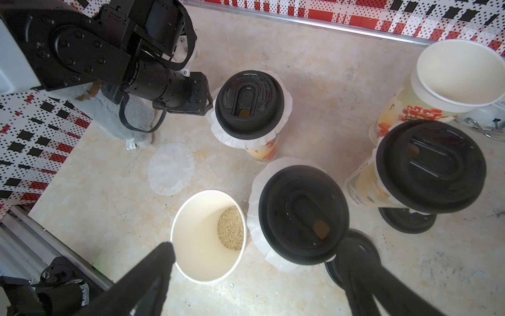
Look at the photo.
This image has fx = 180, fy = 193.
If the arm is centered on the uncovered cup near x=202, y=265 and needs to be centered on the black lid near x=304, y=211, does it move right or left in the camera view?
Right
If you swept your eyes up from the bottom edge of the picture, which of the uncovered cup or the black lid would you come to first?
The uncovered cup
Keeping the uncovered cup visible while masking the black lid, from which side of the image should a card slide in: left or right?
Right
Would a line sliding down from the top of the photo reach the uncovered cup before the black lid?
No
